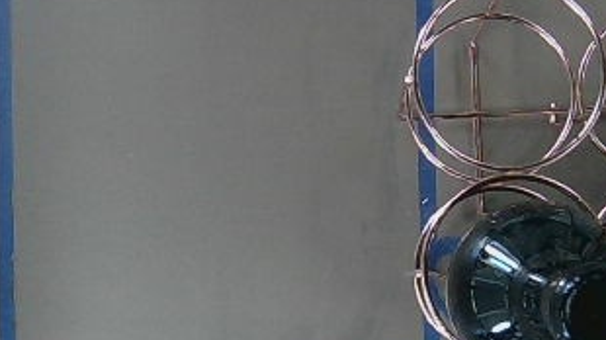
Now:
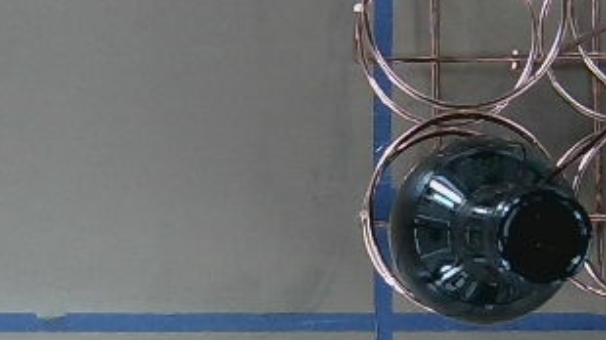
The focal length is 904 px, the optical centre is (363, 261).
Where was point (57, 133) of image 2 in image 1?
[119, 195]
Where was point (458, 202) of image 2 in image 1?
[514, 267]
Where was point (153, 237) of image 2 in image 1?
[211, 291]
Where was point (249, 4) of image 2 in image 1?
[297, 68]
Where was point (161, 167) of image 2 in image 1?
[217, 224]
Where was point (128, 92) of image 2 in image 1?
[184, 154]
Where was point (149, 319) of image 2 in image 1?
out of view
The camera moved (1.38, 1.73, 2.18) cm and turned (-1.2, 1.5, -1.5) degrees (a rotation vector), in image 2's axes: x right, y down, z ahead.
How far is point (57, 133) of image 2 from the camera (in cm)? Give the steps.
In image 1: (119, 195)
Lens distortion: small
Without the rotation = (119, 195) rotated by (1.2, -1.5, 1.5) degrees = (95, 169)
Parallax in x = 95 − 57 = 38 px
Pixels from centre = 95 − 363 = -268 px
Depth = (focal length × move right − pixels from centre × move ahead) ÷ parallax = (904 × 1.38 − (-268) × 2.18) ÷ 38 = (1247.52 − (-584.24)) ÷ 38 = 1831.76 ÷ 38 = 48.2 cm
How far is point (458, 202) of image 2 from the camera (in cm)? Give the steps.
In image 1: (514, 267)
Lens distortion: small
Without the rotation = (514, 267) rotated by (1.2, -1.5, 1.5) degrees = (490, 252)
Parallax in y = 252 − 202 = 50 px
Pixels from centre = 252 − 261 = -9 px
Depth = (focal length × move down − pixels from centre × move ahead) ÷ parallax = (904 × 1.73 − (-9) × 2.18) ÷ 50 = (1563.92 − (-19.62)) ÷ 50 = 1583.54 ÷ 50 = 31.7 cm
